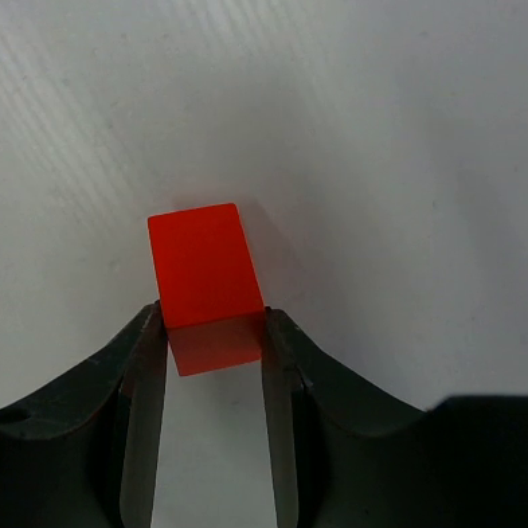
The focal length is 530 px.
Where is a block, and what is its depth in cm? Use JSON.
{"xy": [204, 268], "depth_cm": 13.6}
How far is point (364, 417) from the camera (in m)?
0.072
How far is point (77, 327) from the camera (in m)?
0.174
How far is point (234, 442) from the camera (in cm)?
18.5
